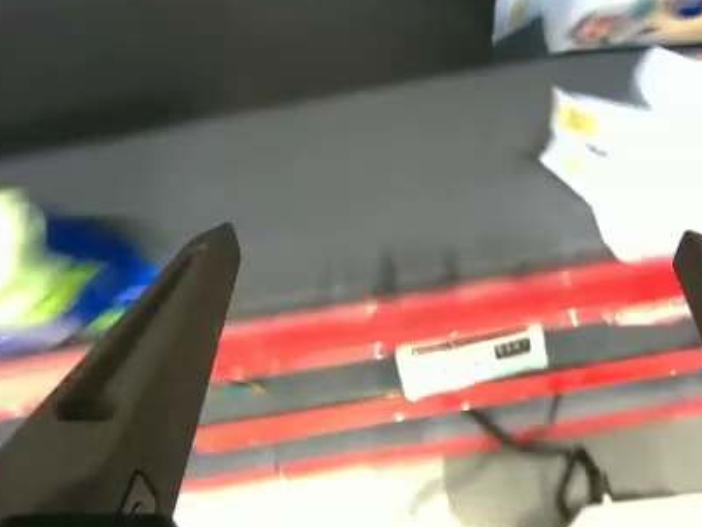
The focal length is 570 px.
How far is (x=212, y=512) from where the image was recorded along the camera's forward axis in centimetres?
113.2

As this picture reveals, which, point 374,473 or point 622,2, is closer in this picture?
point 622,2

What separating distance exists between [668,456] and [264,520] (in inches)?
30.75

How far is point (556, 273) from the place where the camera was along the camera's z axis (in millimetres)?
305

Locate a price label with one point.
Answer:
(470, 357)

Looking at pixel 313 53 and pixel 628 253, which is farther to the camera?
pixel 313 53

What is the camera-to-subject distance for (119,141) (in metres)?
0.395

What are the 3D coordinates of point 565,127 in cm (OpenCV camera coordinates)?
(9.8, -6.1, 24.8)

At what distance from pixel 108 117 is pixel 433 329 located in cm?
26.1

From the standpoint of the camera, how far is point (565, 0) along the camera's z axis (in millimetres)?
313

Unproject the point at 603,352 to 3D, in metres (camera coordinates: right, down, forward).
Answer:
(0.306, 0.107, 0.651)

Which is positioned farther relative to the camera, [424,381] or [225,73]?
[424,381]

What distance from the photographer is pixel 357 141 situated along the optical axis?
1.184 ft

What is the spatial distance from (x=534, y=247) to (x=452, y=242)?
0.046 m

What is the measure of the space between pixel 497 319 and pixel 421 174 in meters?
0.098

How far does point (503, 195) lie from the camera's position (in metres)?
0.329

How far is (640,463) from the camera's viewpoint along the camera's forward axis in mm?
1006

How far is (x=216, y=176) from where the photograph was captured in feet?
1.216
